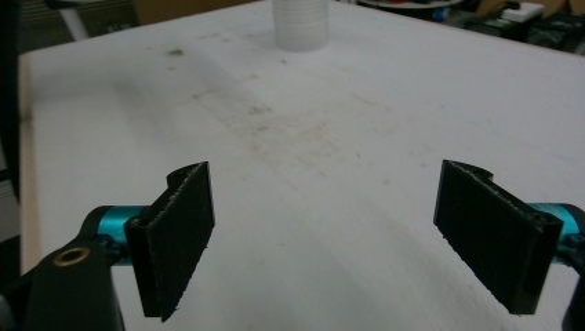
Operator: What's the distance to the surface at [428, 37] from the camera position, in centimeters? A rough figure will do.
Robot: 40 cm.
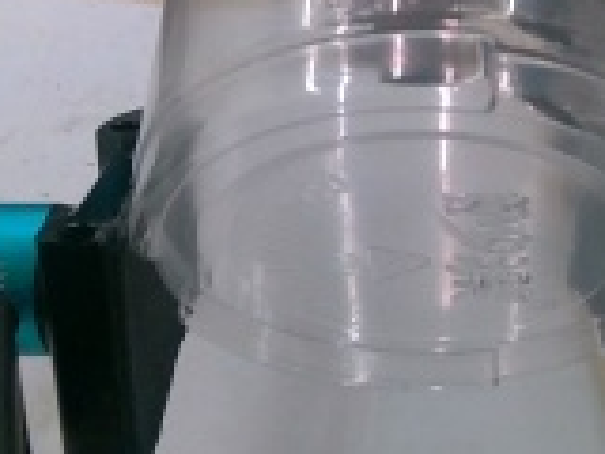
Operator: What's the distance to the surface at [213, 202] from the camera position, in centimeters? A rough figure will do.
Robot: 8 cm.
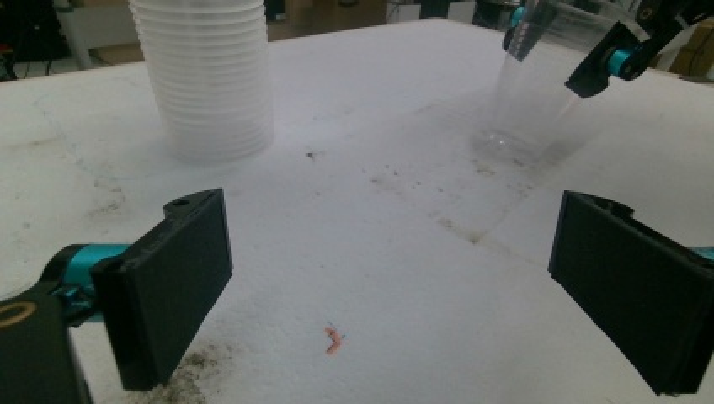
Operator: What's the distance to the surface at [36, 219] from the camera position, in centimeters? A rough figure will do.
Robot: 18 cm.
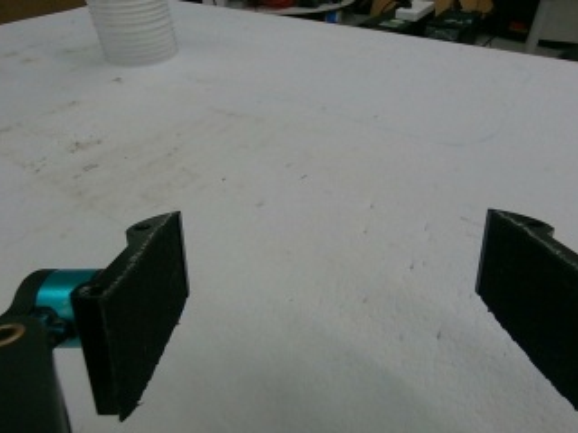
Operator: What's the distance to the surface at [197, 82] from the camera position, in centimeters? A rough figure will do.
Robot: 33 cm.
